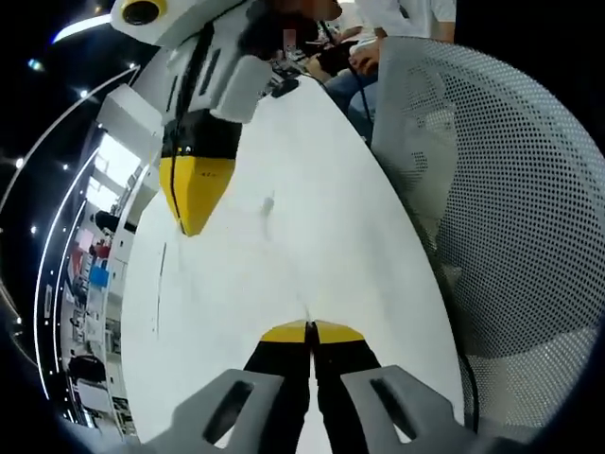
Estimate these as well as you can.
Would you say the spot at column 247, row 217 sits under 30 inches away from the camera?
yes
Taking depth into account, what's the distance between the spot at column 361, row 268 and the spot at column 339, row 343? Roughly is fine. Answer in a sentence.
The straight-line distance between the spot at column 361, row 268 and the spot at column 339, row 343 is 5 inches.
Camera-to-spot at column 384, row 81 range? Roughly is fine. Answer in a sentence.
The depth of the spot at column 384, row 81 is 7 inches.
Which object lies further away from the lens, the spot at column 339, row 343 or the spot at column 358, row 225? Answer in a sentence.
As for the spot at column 339, row 343 and the spot at column 358, row 225, the farther away is the spot at column 358, row 225.
